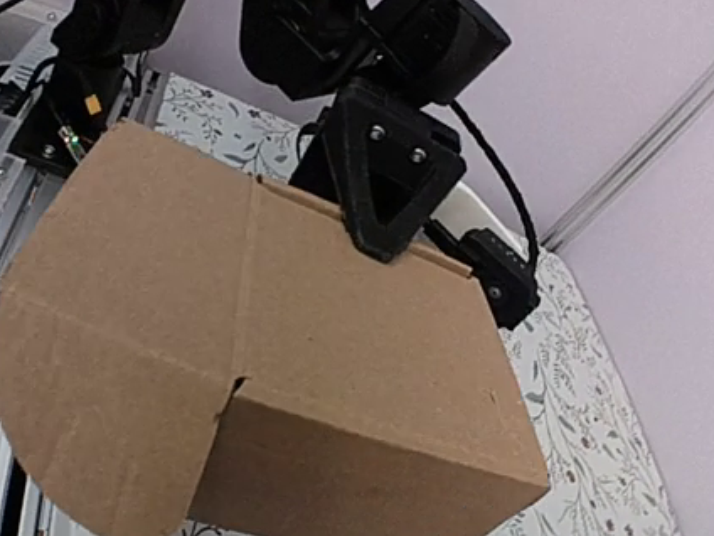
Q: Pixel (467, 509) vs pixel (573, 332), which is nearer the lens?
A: Pixel (467, 509).
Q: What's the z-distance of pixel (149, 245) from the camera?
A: 143 millimeters.
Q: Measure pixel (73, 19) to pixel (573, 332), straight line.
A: 731 millimeters.
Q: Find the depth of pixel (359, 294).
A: 181 millimeters.
